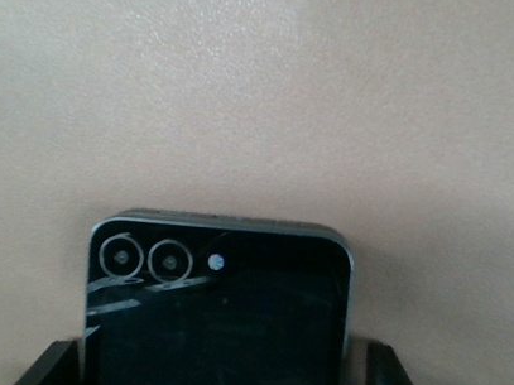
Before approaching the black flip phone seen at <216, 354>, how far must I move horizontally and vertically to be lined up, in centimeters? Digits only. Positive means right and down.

-0.1, -1.6

